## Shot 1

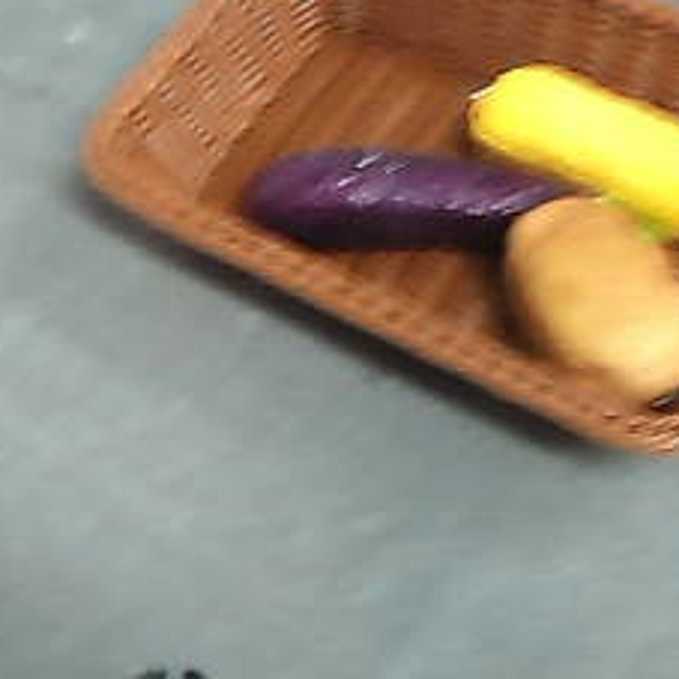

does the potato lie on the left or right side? Right.
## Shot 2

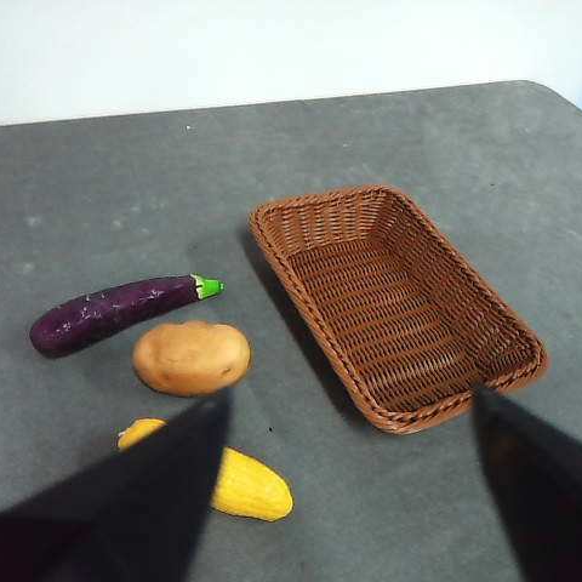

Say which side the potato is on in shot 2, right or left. Left.
